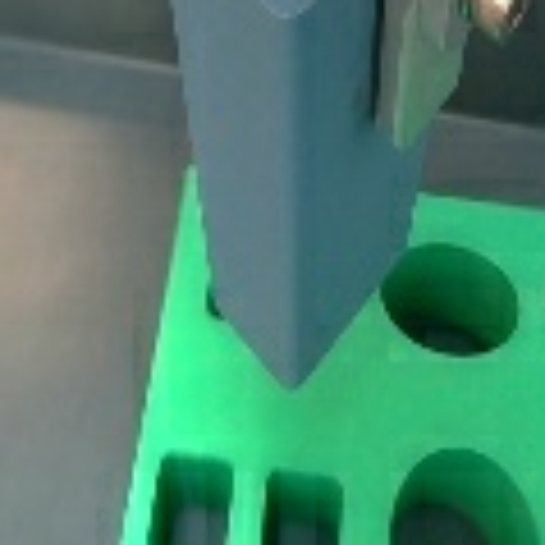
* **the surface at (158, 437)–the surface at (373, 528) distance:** 3.2 inches.
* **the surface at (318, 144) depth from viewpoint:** 4.9 inches.
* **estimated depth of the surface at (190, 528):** 11.7 inches.
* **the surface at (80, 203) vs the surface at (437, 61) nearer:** The surface at (437, 61).
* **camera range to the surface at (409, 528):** 11.9 inches.
